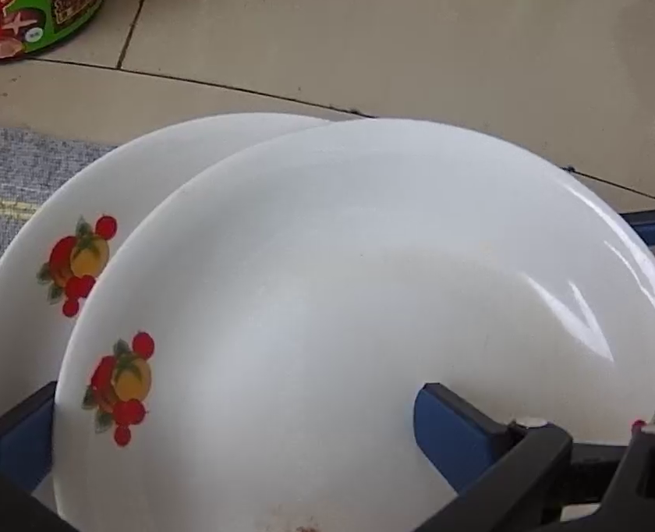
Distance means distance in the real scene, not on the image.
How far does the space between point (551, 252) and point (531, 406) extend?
0.047m

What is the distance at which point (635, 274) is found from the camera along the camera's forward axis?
158mm

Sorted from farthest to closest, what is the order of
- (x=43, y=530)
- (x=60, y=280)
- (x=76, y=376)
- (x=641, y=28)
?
(x=641, y=28) → (x=60, y=280) → (x=76, y=376) → (x=43, y=530)

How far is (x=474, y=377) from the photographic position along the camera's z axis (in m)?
0.165

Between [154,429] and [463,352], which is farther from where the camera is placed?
[463,352]

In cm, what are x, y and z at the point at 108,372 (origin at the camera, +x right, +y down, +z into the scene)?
(-5.1, 2.6, 13.0)

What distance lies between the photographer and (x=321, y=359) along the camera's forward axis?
15.7 centimetres

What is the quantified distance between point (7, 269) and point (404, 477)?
0.119 meters

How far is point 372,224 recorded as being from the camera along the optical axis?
0.166 m

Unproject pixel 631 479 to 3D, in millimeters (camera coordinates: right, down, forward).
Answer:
(47, 32, 76)

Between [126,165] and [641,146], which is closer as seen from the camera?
[126,165]

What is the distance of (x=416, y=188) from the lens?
0.167m

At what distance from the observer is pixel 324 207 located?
0.160 meters

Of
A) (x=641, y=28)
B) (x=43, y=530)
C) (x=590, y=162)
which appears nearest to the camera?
(x=43, y=530)

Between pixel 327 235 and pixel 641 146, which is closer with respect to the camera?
pixel 327 235

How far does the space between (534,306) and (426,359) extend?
0.038 metres

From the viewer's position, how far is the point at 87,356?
12.5 cm

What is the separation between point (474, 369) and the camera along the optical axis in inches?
6.51

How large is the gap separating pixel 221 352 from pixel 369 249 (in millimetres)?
51

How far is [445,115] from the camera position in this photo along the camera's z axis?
25.9 cm

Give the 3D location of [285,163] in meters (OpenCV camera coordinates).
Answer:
(-0.011, -0.027, 0.154)

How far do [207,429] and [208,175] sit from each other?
0.214 ft

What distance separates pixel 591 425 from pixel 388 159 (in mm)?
101
